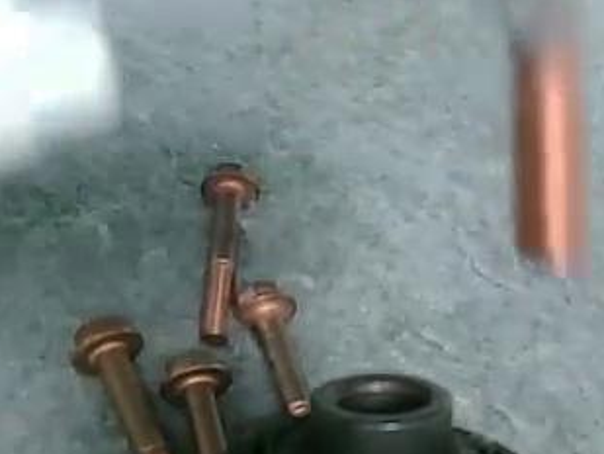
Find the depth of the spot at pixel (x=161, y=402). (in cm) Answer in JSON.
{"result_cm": 26.8}
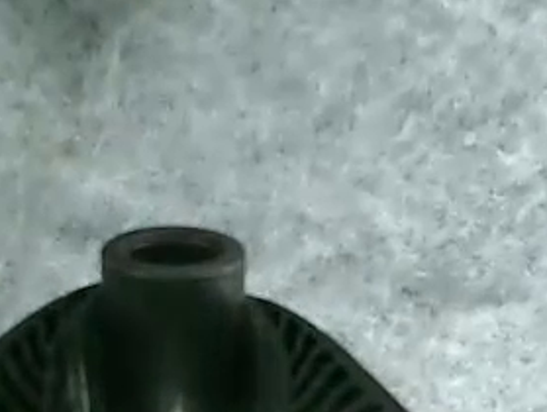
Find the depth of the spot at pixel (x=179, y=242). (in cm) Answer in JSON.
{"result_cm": 12.2}
